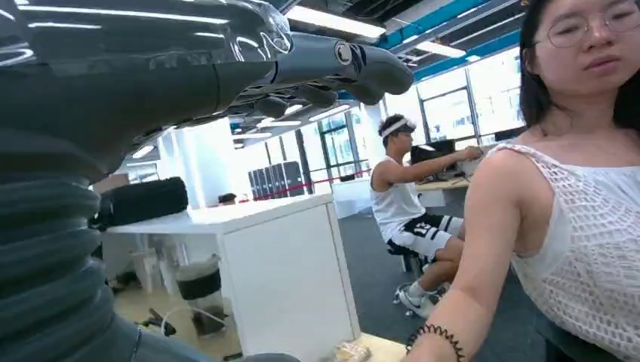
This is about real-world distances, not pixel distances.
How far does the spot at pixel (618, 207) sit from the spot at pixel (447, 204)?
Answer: about 2.158 metres
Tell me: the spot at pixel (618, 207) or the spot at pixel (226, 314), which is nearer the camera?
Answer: the spot at pixel (618, 207)
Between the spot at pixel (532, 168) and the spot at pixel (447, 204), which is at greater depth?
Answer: the spot at pixel (447, 204)
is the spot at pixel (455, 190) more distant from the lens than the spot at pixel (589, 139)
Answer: yes
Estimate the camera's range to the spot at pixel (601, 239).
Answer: about 0.473 metres
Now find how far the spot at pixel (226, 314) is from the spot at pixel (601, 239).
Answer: about 0.677 metres
